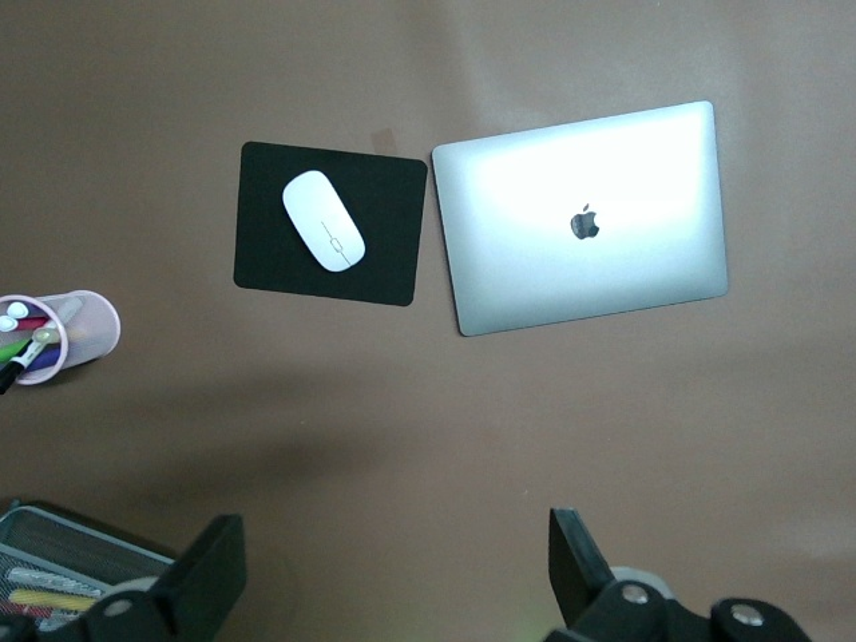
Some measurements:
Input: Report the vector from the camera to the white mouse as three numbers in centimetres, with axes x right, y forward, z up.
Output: (-11.5, 56.2, 10.8)
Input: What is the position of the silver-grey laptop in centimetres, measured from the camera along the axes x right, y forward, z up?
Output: (17.6, 56.7, 12.0)
